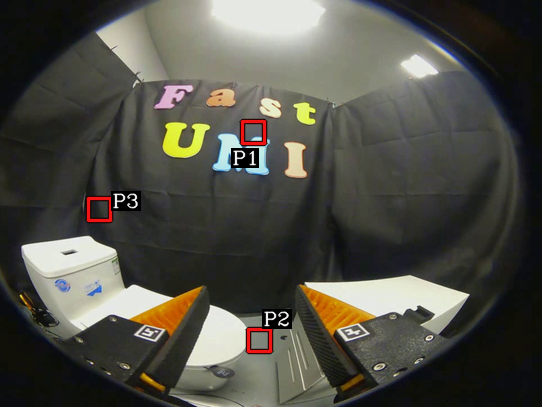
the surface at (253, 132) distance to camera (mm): 1232
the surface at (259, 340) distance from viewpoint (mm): 740
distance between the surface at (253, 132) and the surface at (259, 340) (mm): 1522
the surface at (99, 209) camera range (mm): 785
